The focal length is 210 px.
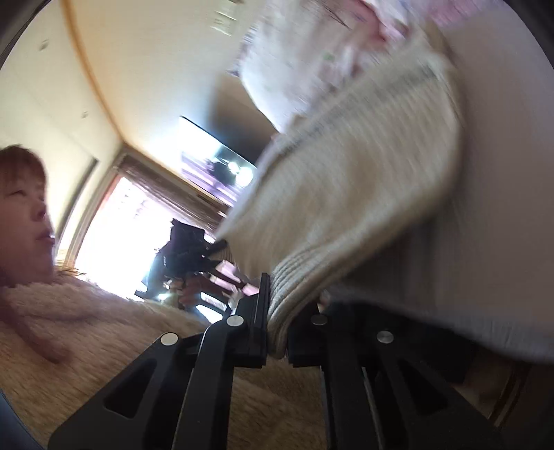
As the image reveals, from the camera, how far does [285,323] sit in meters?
0.087

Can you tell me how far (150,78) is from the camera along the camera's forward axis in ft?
3.162

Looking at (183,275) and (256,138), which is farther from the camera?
(256,138)

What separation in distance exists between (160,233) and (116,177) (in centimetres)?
135.9

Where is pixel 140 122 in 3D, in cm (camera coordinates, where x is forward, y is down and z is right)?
(171.2, -108.9, -142.7)

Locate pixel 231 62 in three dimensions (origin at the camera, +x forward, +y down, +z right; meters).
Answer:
(0.691, -0.687, -0.189)

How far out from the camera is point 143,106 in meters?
1.358

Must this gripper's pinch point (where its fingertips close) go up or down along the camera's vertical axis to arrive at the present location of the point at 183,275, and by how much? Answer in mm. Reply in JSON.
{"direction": "down", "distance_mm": 68}

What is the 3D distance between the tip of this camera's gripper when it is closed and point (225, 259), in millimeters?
306

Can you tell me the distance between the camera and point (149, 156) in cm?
291.3

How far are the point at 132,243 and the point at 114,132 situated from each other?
79.19 inches

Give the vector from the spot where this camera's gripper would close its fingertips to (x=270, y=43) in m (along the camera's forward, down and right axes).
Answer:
(0.290, -0.529, -0.017)

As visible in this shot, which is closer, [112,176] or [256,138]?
[256,138]

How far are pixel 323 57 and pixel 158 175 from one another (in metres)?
3.599

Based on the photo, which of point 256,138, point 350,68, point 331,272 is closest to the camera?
point 331,272

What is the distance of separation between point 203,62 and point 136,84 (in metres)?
0.836

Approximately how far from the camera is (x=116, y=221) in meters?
3.103

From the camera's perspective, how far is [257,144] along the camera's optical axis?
1224mm

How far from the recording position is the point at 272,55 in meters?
0.450

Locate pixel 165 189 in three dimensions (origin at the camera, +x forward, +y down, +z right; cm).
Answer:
(333.5, -64.5, -193.1)

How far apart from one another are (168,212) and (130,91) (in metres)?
2.592

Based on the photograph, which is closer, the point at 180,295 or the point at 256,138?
the point at 180,295

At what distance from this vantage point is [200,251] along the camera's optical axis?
407 mm

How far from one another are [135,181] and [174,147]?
6.024 ft

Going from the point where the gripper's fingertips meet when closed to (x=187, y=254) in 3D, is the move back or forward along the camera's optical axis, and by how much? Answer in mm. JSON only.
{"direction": "forward", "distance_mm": 273}

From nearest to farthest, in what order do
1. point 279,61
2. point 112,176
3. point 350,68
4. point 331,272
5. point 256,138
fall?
point 331,272 < point 350,68 < point 279,61 < point 256,138 < point 112,176

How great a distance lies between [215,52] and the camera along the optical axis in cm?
65.4
